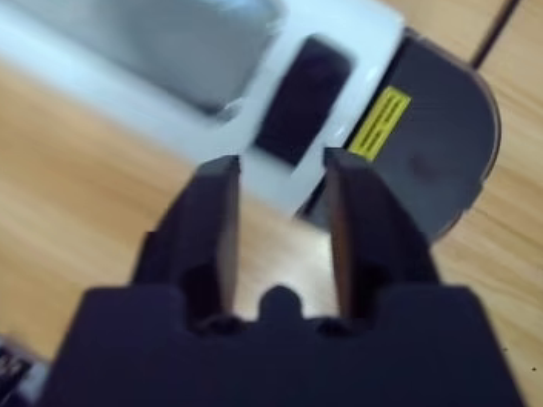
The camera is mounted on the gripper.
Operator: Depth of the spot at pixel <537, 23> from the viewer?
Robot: 34.9 centimeters, roughly.
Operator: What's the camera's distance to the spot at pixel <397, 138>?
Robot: I'd estimate 21.2 centimeters.
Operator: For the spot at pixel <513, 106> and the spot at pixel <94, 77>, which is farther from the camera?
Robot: The spot at pixel <513, 106> is deeper.
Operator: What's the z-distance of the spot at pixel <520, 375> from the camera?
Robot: Its depth is about 41.2 centimeters.
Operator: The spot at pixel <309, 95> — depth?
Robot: It's 15.8 centimeters away.
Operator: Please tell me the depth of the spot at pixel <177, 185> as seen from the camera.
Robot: I'd say 39.8 centimeters.
